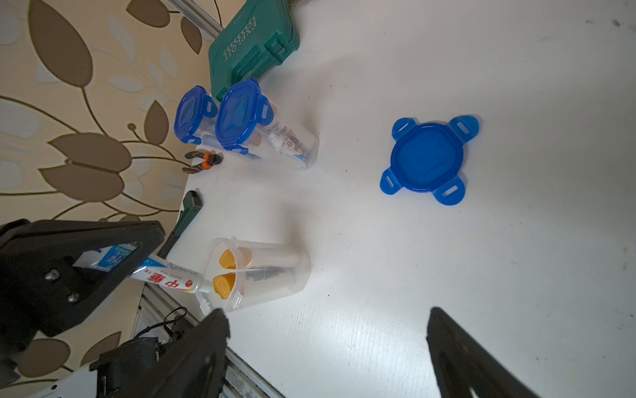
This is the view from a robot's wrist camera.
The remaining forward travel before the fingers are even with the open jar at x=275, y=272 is 0.159 meters.
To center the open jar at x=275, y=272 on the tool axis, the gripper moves 0.065 meters left and 0.131 meters down.
